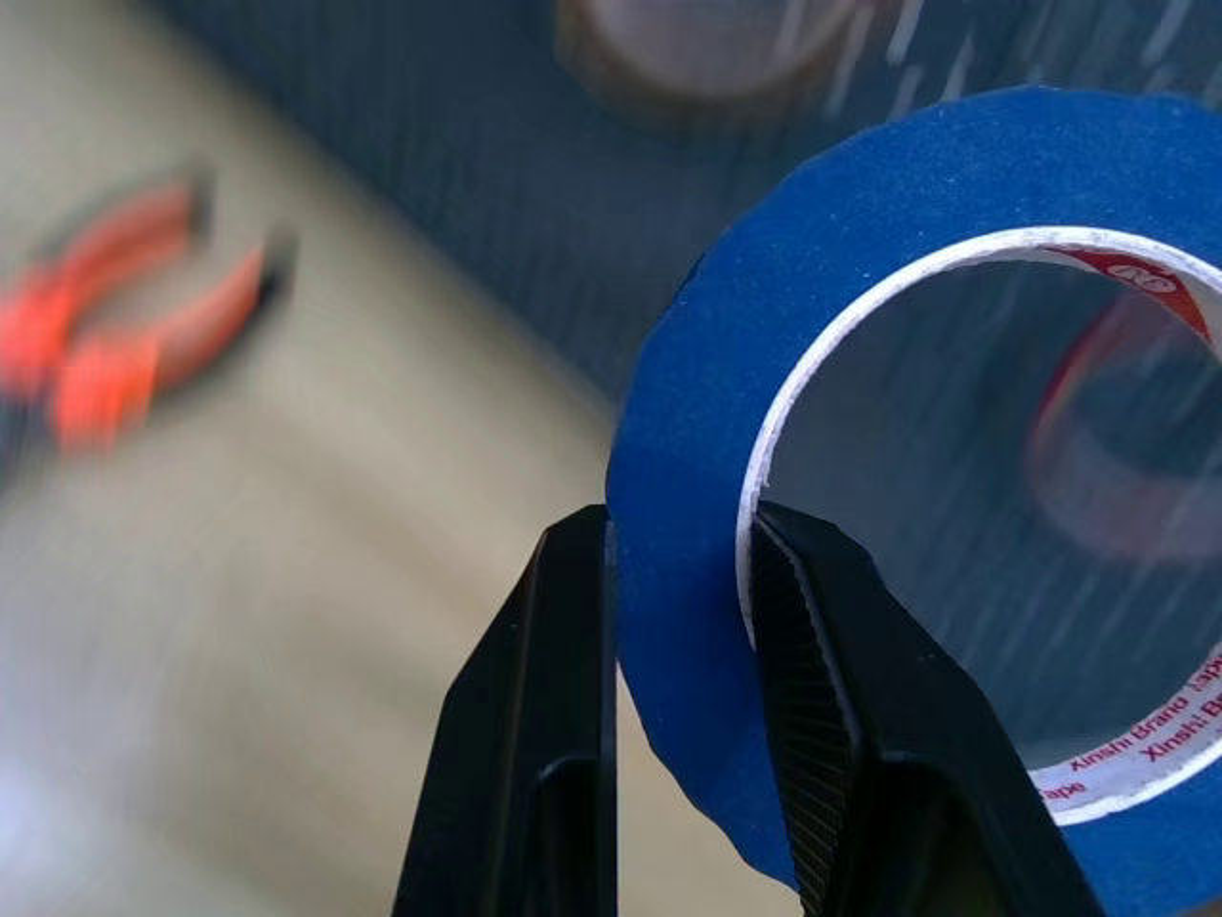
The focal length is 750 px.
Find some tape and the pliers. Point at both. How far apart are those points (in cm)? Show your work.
Tape: pixel (1079, 180), depth ≈ 9.5 cm
Pliers: pixel (73, 390), depth ≈ 23.0 cm
Difference in the image plane ≈ 22.5 cm
Depth difference = 23.0 − 9.5 = 13.5 cm
Straight-line distance = √(difference in the image plane² + depth difference²) = √(22.5² + 13.5²) = 26.2 cm
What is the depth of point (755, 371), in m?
0.095
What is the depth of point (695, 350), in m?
0.096
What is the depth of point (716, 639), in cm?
9.5
